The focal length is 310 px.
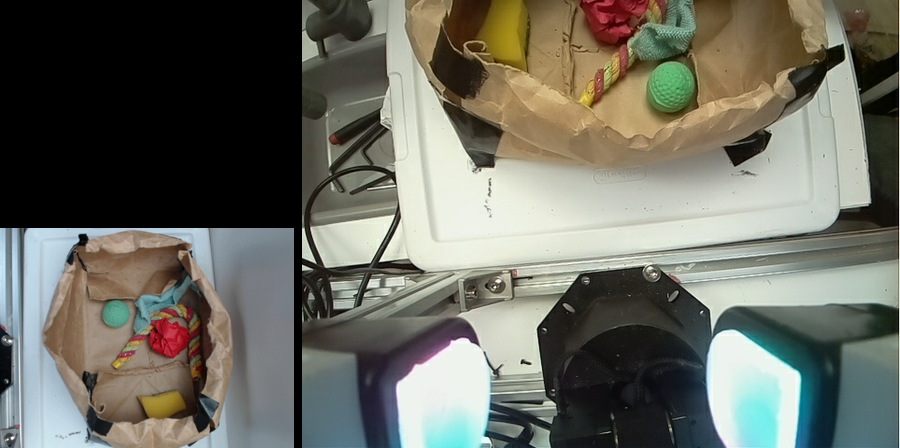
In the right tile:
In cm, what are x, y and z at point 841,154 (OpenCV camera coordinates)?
(23.8, -6.9, 26.9)

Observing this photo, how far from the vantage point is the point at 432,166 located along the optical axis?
0.938 ft

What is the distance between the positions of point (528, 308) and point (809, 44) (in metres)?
0.30

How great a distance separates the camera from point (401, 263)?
11.81 inches

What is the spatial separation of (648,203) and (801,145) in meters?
0.15

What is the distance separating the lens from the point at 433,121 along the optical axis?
11.24 inches

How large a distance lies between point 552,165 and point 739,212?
0.576 ft

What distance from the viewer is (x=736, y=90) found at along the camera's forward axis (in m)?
0.27

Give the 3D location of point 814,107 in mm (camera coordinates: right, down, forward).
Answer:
(213, -112, 270)

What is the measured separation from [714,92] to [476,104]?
20.6 centimetres

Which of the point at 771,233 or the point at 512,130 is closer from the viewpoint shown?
the point at 512,130

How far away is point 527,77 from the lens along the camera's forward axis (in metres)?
0.15

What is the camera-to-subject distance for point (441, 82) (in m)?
0.17

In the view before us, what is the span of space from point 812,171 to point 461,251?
0.33 m

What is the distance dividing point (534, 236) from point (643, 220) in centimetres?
10.0

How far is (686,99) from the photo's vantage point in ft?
0.83

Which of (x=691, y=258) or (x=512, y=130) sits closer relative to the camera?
(x=512, y=130)

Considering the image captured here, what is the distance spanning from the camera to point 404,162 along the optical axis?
0.28m

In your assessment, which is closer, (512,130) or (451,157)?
(512,130)

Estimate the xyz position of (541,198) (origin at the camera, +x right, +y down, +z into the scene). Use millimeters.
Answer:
(-41, -27, 283)

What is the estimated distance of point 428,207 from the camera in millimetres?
285
